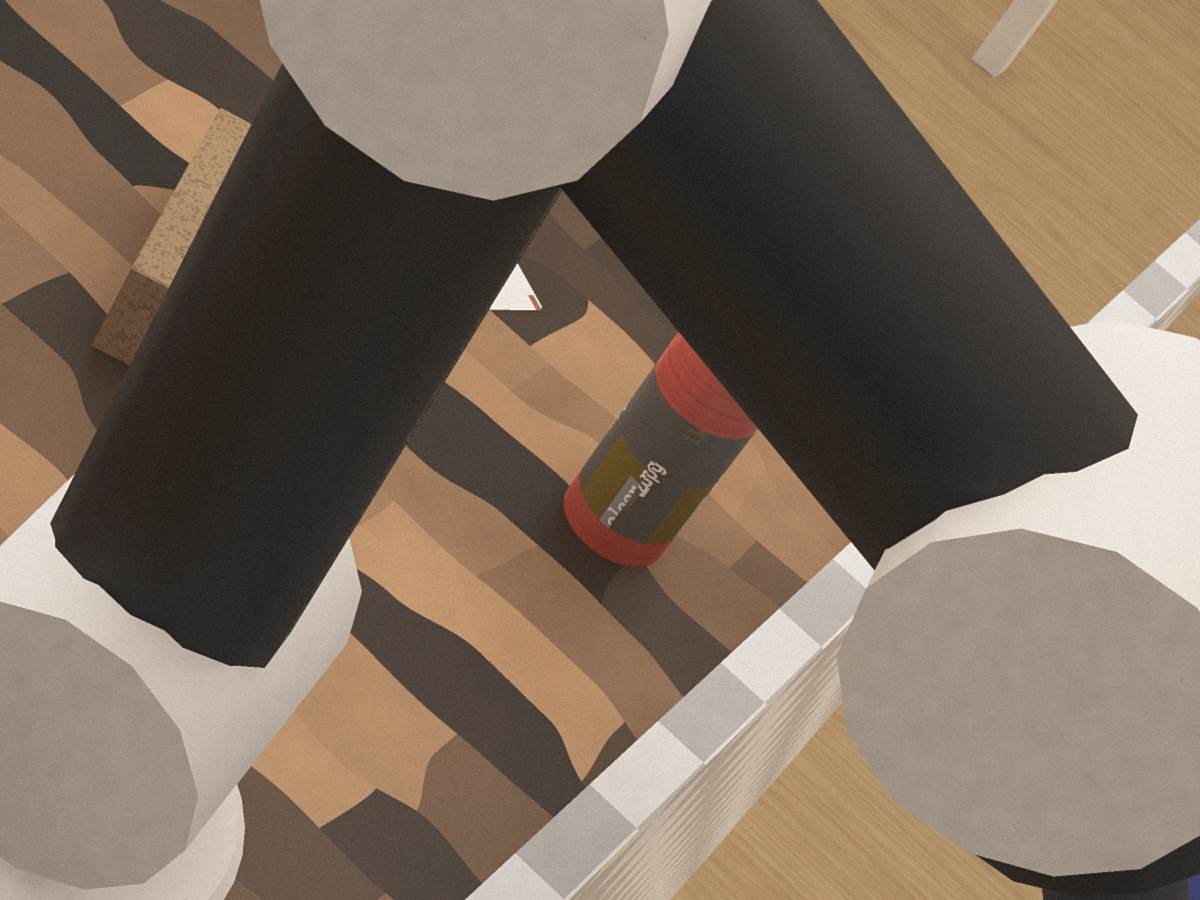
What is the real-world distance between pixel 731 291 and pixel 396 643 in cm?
42.4

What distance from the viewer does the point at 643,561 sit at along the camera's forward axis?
3.691 feet

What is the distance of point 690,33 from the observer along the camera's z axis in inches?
23.76

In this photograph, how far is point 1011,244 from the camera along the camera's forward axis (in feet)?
10.436

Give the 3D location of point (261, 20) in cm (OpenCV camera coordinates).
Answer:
(-16.5, -20.9, 127.0)

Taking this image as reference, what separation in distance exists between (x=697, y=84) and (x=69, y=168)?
573 mm

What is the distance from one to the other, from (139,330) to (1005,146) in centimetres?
243.2

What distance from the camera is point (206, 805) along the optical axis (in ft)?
2.517

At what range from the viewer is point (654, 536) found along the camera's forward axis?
1.113 meters

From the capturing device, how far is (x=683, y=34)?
59.6 cm

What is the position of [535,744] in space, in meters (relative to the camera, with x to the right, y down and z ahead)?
(-0.025, 0.116, 1.023)

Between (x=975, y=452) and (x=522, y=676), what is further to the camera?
(x=522, y=676)

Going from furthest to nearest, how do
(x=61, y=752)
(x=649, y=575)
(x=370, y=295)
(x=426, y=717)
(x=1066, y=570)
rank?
(x=649, y=575)
(x=426, y=717)
(x=61, y=752)
(x=370, y=295)
(x=1066, y=570)

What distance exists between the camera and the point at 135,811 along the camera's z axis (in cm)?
76.5

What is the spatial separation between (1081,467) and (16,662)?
0.312 metres

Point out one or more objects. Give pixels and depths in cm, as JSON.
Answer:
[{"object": "bottle", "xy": [657, 460], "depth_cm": 108.4}]

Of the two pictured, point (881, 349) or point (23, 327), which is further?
point (23, 327)

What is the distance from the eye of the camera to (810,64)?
62.3 centimetres
